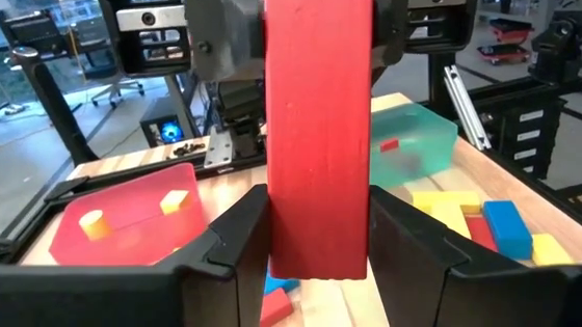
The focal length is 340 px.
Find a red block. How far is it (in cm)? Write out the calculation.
Position in the image: (317, 110)
Edges: (266, 118), (370, 118)
Apparent span = 370 − 266 = 104 px
Actual span ≈ 3.0 cm
Depth = focal length × actual span / apparent span = 340 × 3.0 / 104 = 9.8 cm
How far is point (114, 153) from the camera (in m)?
2.69
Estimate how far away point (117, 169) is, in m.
0.71
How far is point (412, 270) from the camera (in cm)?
7.2
